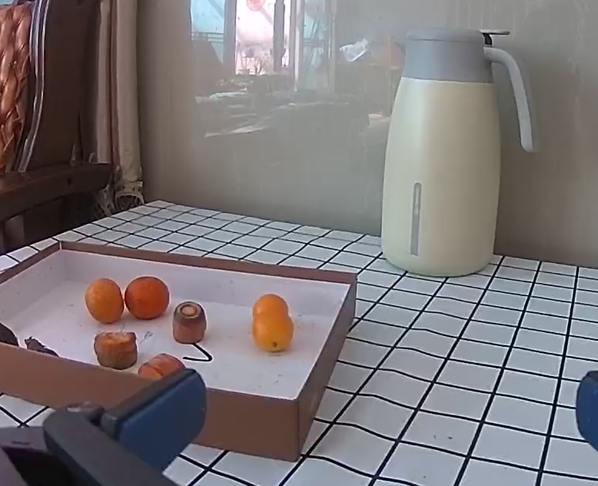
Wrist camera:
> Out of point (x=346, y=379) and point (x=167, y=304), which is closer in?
point (x=346, y=379)
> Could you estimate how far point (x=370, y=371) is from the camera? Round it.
18 inches
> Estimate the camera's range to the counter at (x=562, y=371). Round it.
17 inches
